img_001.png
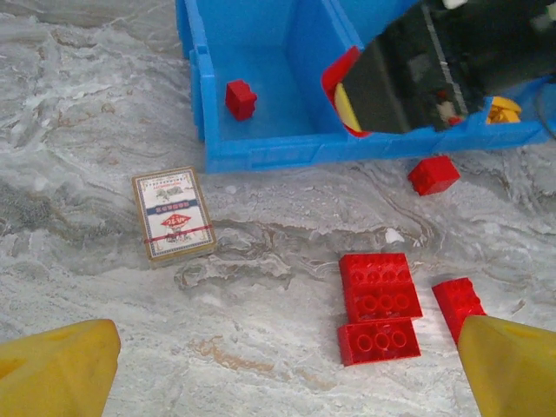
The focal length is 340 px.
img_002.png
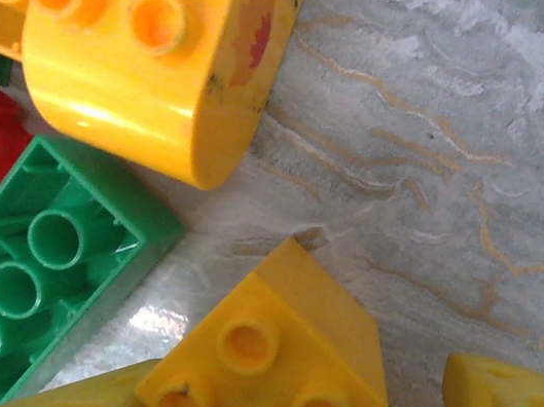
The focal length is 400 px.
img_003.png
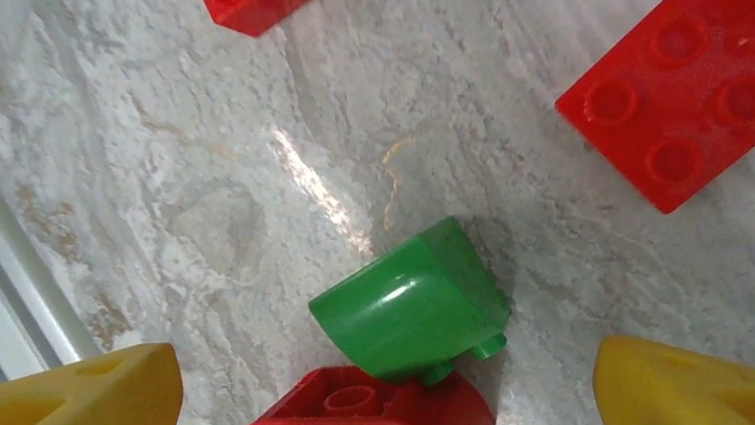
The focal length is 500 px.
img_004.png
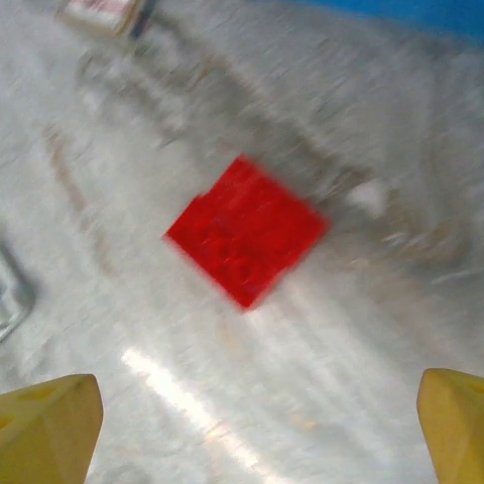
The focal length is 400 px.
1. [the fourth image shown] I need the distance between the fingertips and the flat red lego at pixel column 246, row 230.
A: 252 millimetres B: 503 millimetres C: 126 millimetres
C
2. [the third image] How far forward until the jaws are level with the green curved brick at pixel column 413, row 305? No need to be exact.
18 millimetres
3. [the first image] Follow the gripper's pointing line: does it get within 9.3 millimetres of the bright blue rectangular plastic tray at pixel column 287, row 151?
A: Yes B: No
B
